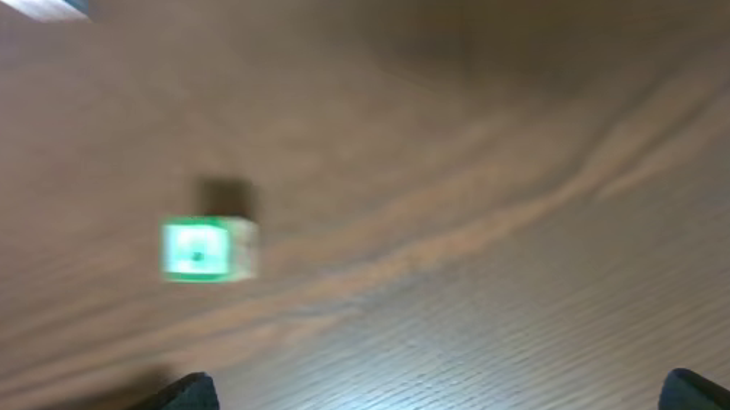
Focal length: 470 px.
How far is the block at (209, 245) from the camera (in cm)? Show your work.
True size ≈ 3.1 cm
Edge pixels: (209, 218), (209, 281)
Size in pixels = 281 - 218 = 63 px
Depth = focal length * true size / size in pixels = 470 * 3.1 / 63 = 23.1 cm
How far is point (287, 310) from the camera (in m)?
0.252
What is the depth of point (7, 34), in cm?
25.5
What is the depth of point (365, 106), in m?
0.250
